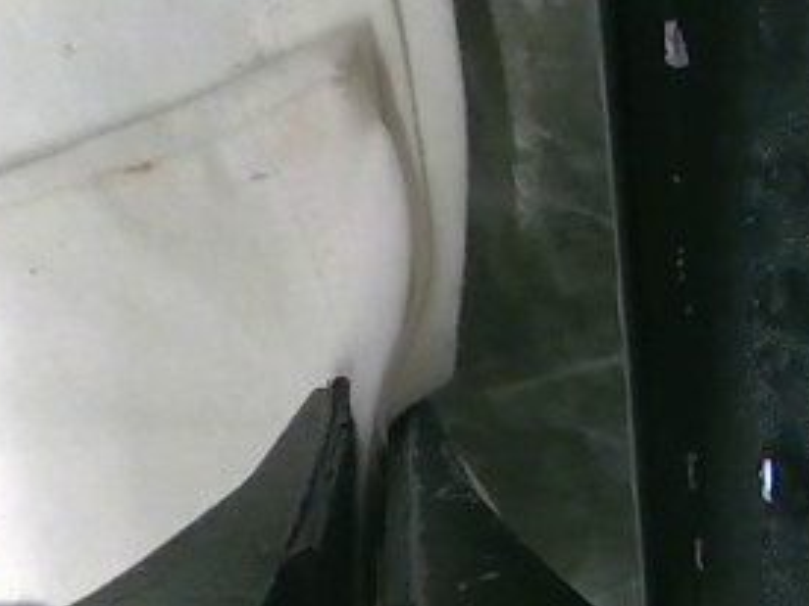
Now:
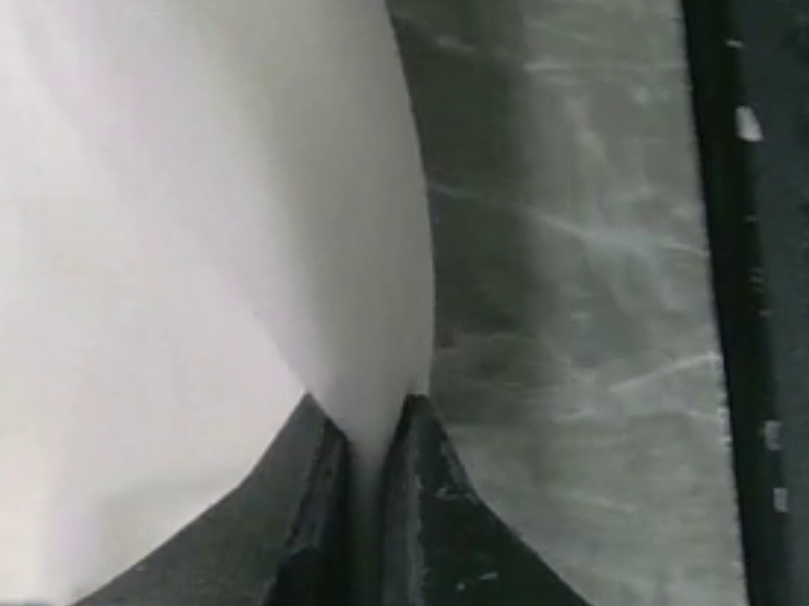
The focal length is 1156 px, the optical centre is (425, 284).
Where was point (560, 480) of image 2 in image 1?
hidden
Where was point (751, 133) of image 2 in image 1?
[676, 57]
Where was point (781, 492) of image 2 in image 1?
[700, 545]
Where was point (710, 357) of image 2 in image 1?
[614, 362]
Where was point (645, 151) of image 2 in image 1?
[535, 77]
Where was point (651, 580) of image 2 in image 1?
out of view
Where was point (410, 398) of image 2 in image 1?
on the gripper
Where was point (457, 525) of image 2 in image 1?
on the gripper
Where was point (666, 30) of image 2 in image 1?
out of view
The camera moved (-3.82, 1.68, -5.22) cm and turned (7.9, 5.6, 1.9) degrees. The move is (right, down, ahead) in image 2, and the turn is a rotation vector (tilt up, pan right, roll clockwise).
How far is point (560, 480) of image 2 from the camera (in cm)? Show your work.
Same point in image 1: hidden, so can't triangulate
Depth ~ 20.2 cm
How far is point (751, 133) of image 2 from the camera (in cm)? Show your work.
Same point in image 1: (676, 57)
Lens distortion: small
Without the rotation = (676, 57) rotated by (-7.9, -5.6, -1.9) degrees = (552, 215)
Disparity in x = 552 - 751 = -199 px
Pixels from centre = 552 - 425 = 127 px
Depth = (focal length * move right - pixels from centre * move ahead) / disparity = (1156 * (-3.82) - 127 * (-5.22)) / (-199) = (-4415.92 - (-662.94)) / (-199) = -3752.98 / (-199) = 18.9 cm
